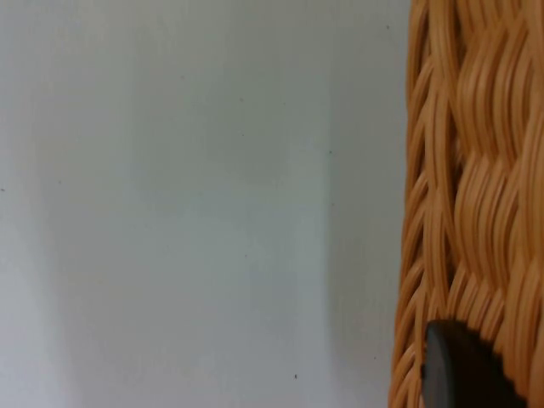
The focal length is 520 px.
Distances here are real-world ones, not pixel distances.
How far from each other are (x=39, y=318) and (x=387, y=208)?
0.171 metres

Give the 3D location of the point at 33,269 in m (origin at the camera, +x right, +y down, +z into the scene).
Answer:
(-0.091, 0.021, 0.198)

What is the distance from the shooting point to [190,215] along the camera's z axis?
0.223 metres

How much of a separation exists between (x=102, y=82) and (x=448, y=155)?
0.439ft

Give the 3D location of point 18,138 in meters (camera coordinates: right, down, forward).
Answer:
(-0.092, -0.027, 0.188)

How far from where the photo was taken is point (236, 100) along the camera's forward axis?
223 millimetres

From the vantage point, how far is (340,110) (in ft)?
0.814

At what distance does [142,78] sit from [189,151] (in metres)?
0.034

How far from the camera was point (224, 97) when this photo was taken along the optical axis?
0.723 ft

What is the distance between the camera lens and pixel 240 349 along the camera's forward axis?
24.7 cm

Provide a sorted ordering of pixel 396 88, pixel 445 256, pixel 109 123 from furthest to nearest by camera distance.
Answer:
1. pixel 396 88
2. pixel 109 123
3. pixel 445 256

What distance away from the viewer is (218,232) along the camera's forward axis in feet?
0.753

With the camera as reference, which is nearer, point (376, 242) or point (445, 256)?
point (445, 256)

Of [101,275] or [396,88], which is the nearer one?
[101,275]

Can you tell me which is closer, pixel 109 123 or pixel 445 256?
pixel 445 256

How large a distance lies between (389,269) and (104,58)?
17.5cm

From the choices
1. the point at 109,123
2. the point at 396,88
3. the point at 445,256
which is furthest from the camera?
the point at 396,88

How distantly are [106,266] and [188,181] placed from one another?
0.156ft

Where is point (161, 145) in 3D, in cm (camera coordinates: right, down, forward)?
(-4.6, -2.8, 21.2)

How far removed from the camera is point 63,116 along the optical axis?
0.635 feet

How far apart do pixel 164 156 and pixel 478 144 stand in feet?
0.436

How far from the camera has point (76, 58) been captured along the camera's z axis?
19.3 cm

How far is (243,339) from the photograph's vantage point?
0.246m
